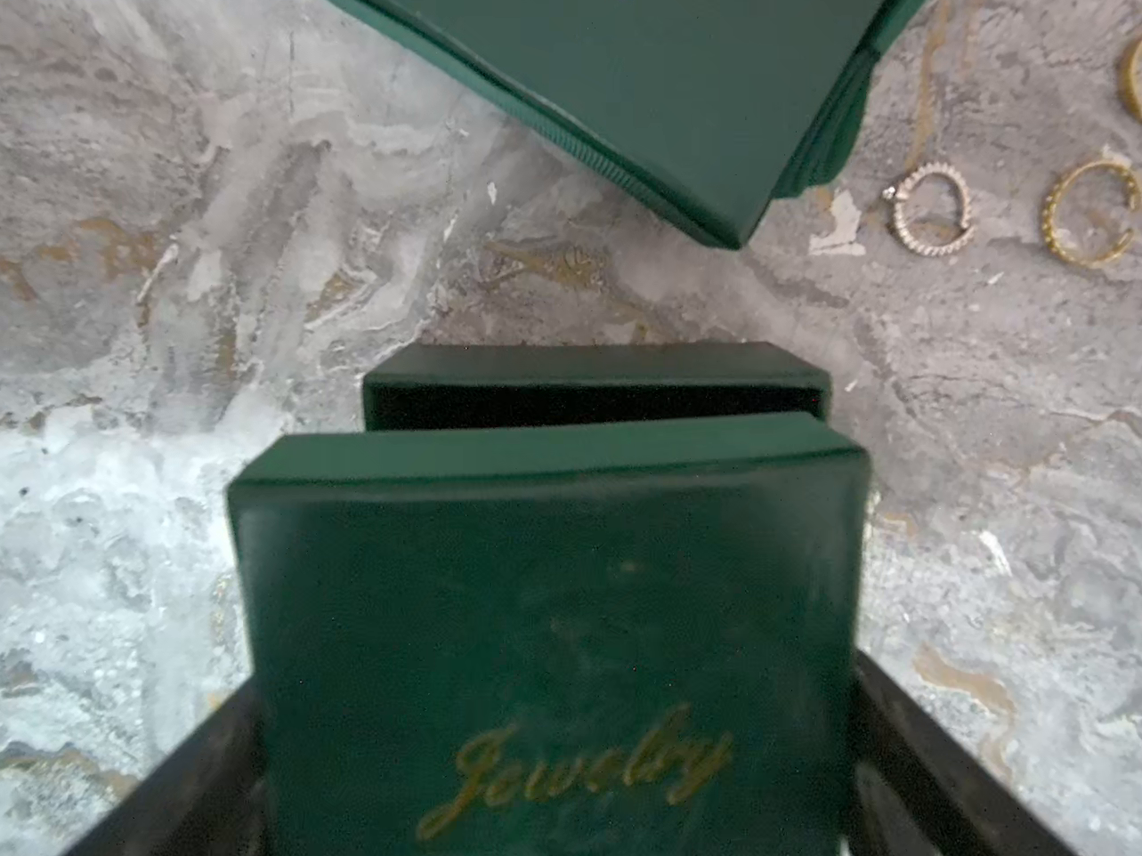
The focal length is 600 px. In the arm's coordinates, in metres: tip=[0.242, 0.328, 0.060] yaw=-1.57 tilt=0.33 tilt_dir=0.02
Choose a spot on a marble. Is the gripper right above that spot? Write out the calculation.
Marble: pixel (134, 197)
Spot straight below the gripper: (575, 685)
Gap right in the image ≈ -0.097 m
Gap up in the image ≈ 0.074 m
Image right, in the arm's axes = (cos(yaw), sin(yaw)) = (cos(-1.57), sin(-1.57)) = (0.001, -1.000)
Image up, in the arm's axes = (-sin(yaw), cos(yaw)) = (1.000, 0.001)
Move = gap right × image right + gap up × image up = -0.097 × (0.001, -1.000) + 0.074 × (1.000, 0.001) = (0.074, 0.097) m
New position = tip + move = (0.242, 0.328) + (0.074, 0.097) = (0.316, 0.425) m
Length of the move = √(0.074² + 0.097²) = 0.122 m
Lined up (within 0.02 m)? 0.122 ≥ 0.02, so no
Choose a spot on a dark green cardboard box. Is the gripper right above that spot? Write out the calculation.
Dark green cardboard box: pixel (680, 27)
Spot straight below the gripper: (575, 685)
Gap right in the image ≈ 0.015 m
Gap up in the image ≈ 0.096 m
Image right, in the arm's axes = (cos(yaw), sin(yaw)) = (cos(-1.57), sin(-1.57)) = (0.001, -1.000)
Image up, in the arm's axes = (-sin(yaw), cos(yaw)) = (1.000, 0.001)
Move = gap right × image right + gap up × image up = 0.015 × (0.001, -1.000) + 0.096 × (1.000, 0.001) = (0.096, -0.015) m
New position = tip + move = (0.242, 0.328) + (0.096, -0.015) = (0.338, 0.313) m
Length of the move = √(0.096² + (-0.015)²) = 0.097 m
Lined up (within 0.02 m)? 0.097 ≥ 0.02, so no
